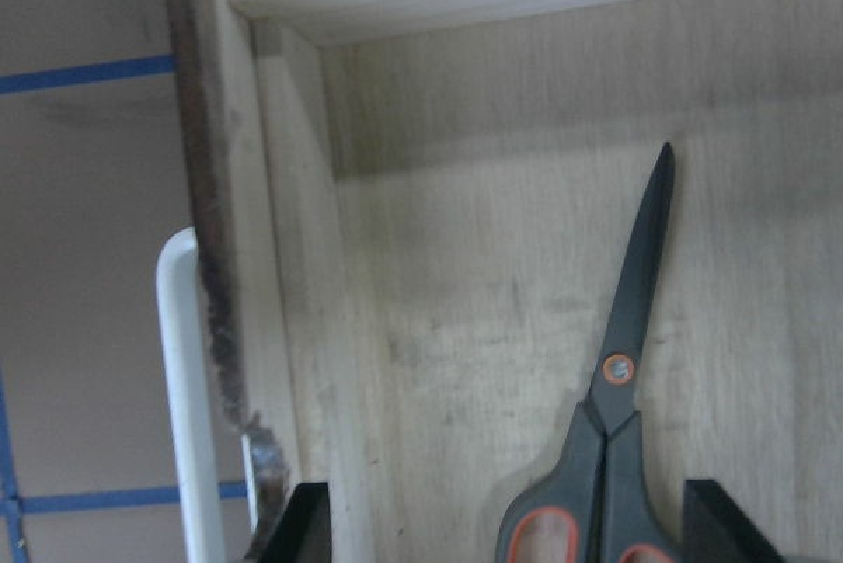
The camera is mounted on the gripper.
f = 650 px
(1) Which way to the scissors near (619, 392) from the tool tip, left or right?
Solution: Right.
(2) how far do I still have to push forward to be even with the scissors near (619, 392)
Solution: 2.8in.
